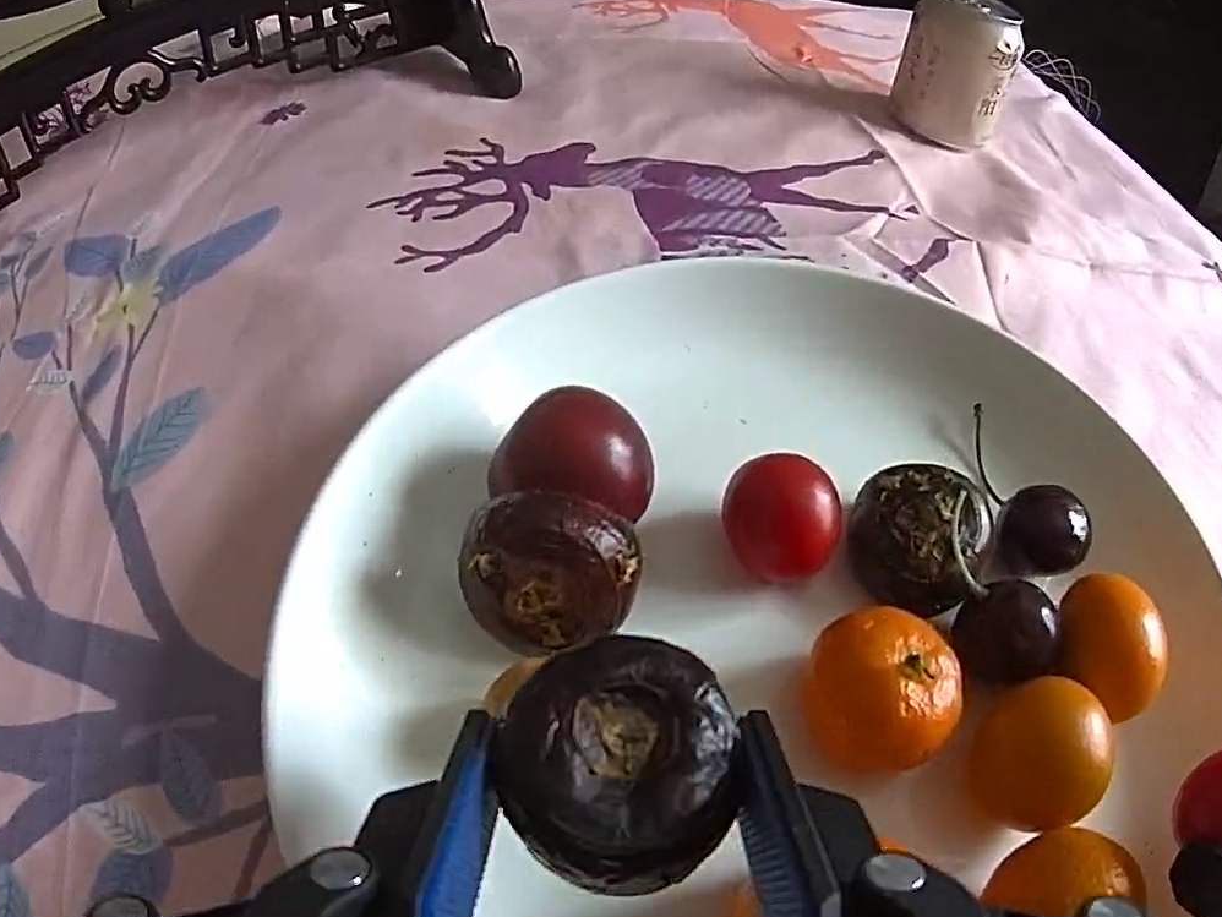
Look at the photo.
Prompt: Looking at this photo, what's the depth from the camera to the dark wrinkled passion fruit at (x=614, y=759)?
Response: 10.8 centimeters

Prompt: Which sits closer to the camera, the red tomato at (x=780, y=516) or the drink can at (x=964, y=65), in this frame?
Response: the red tomato

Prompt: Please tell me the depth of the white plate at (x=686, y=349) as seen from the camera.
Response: 22.2 centimeters

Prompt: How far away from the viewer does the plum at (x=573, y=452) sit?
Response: 17.2 centimeters

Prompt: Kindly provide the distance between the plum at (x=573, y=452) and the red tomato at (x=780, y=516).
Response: 5.1 centimeters

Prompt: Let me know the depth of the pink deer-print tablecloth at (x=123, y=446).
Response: 21.5 centimeters

